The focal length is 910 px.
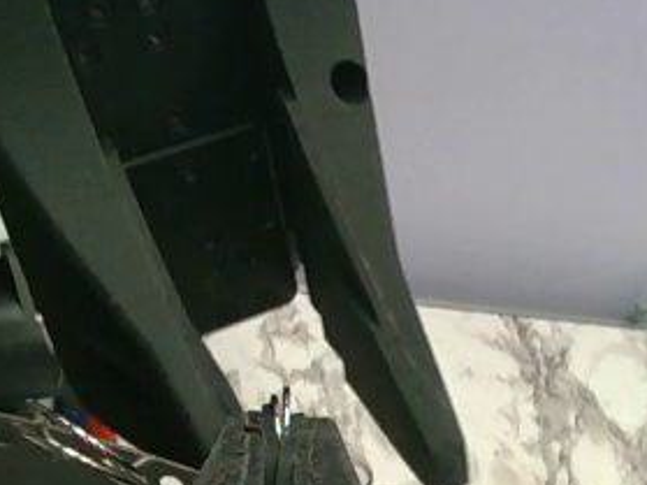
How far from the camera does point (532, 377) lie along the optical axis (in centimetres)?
73.1

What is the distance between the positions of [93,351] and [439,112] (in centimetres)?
62.4

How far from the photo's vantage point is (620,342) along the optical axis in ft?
2.656

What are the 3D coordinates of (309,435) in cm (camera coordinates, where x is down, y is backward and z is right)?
(2.8, -12.9, -0.2)

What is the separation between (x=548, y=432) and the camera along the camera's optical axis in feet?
2.215

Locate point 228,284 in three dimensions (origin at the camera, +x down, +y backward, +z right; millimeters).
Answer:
(10, -209, -22)

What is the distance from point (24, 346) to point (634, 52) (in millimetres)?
556

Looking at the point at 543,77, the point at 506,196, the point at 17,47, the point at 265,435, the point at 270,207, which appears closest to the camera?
the point at 265,435

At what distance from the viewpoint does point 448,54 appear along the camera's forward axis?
738 millimetres

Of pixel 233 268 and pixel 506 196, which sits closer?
pixel 233 268

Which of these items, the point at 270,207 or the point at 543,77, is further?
the point at 543,77

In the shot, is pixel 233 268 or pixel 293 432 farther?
pixel 233 268

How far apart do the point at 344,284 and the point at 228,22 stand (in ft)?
0.189

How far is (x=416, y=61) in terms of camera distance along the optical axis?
737 mm

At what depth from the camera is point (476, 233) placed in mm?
831

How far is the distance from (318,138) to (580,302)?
0.762 meters

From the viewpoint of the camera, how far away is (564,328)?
2.647 feet

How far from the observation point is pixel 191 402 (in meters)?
0.155

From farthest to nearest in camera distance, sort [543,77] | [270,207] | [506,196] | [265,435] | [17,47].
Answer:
[506,196] → [543,77] → [270,207] → [17,47] → [265,435]

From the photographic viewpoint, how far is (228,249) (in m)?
0.205

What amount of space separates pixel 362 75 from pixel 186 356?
6.6cm

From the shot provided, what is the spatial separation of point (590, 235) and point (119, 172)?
741 mm

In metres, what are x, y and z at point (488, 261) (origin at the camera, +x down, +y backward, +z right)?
(0.018, -0.848, 0.153)
